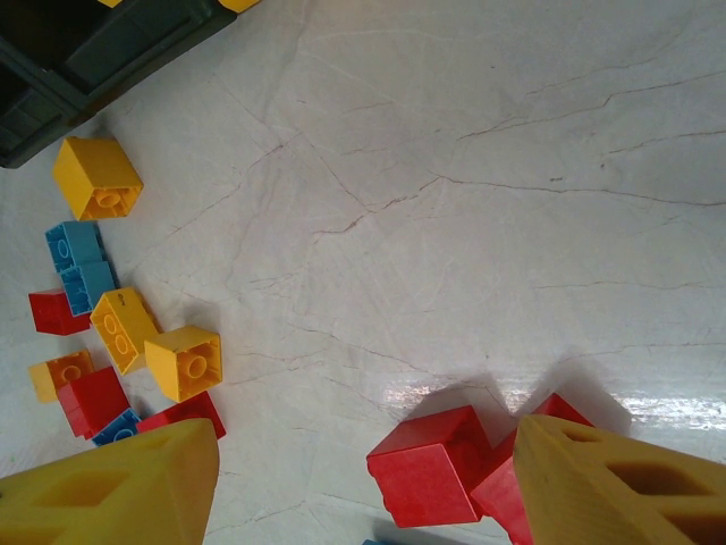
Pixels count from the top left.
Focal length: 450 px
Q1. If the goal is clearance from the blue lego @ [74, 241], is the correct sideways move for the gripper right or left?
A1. Right

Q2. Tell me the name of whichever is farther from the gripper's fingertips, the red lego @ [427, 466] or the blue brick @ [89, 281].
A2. The blue brick

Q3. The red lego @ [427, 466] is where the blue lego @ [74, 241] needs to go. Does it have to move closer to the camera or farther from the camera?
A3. Closer

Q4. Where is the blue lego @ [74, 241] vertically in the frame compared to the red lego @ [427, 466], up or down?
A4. Up

